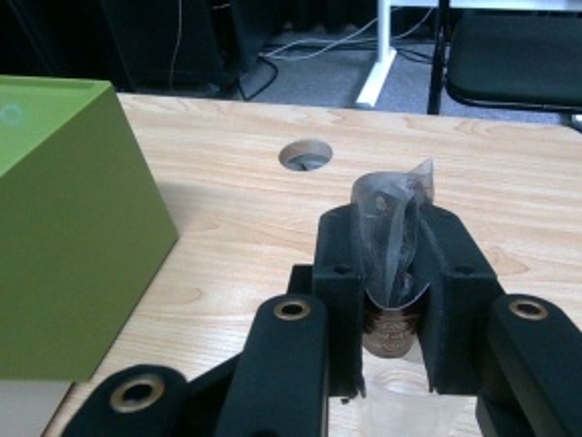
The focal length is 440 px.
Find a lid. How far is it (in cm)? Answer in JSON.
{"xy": [15, 214], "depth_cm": 19.6}
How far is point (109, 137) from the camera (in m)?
0.250
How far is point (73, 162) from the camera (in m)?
0.226
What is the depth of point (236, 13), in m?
1.527
